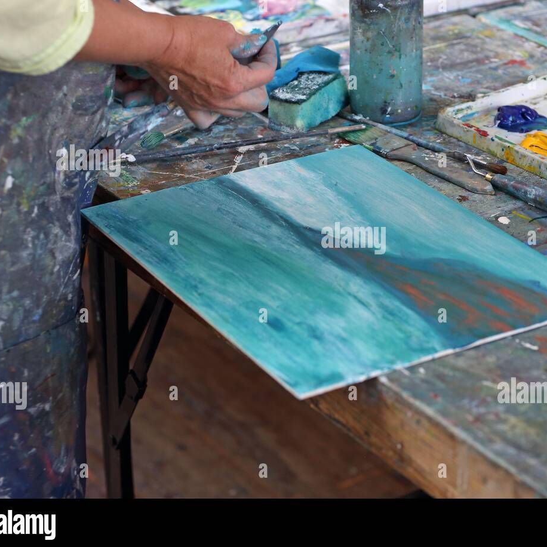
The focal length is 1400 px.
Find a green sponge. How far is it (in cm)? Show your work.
Location: (307, 101)
Edge pixels: (270, 118), (345, 83)
Apparent size = √((345 − 270)² + (118 − 83)²) = 83 px
Real size ≈ 9.1 cm
Distance from the camera = focal length × real size ÷ apparent size = 1400 × 9.1 ÷ 83 = 153.5 cm
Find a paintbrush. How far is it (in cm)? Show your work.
Location: (233, 146)
Edge pixels: (126, 162), (363, 127)
Apparent size = √((363 − 126)² + (162 − 127)²) = 240 px
Real size ≈ 25.2 cm
Distance from the camera = focal length × real size ÷ apparent size = 1400 × 25.2 ÷ 240 = 147.0 cm
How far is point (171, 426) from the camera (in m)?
2.158
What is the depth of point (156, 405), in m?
2.206
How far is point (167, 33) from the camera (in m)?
1.238
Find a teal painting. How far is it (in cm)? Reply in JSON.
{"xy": [338, 267], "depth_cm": 125.9}
